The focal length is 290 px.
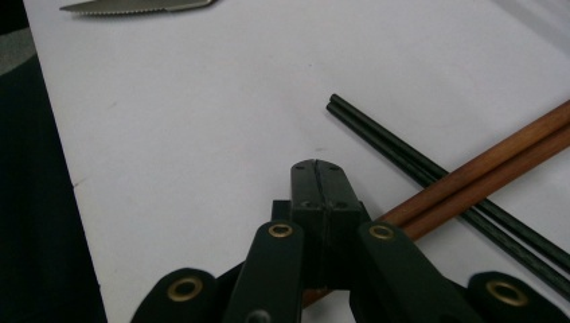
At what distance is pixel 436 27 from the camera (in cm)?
14.8

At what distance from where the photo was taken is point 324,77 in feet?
0.475

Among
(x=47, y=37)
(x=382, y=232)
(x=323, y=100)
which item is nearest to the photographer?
(x=382, y=232)

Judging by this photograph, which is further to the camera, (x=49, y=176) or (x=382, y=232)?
(x=49, y=176)

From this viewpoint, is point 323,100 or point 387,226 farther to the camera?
point 323,100

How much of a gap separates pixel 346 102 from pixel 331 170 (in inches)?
2.01

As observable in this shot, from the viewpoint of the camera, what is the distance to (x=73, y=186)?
0.483 ft

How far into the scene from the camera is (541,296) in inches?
2.02

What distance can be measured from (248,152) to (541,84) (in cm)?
13.3

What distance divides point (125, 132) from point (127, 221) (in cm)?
4.7

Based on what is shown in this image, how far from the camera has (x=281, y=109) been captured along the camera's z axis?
140 millimetres

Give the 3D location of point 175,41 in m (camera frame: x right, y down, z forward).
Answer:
(-0.064, -0.070, 0.170)

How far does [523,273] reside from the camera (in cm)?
10.0

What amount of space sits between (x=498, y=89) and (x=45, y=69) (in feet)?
0.800

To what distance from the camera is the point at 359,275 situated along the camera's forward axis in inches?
2.69

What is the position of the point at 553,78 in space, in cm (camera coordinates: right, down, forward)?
(11.8, -3.6, 12.8)

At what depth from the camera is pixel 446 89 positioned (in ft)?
0.435

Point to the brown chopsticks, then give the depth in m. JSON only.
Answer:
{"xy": [484, 167], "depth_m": 0.109}
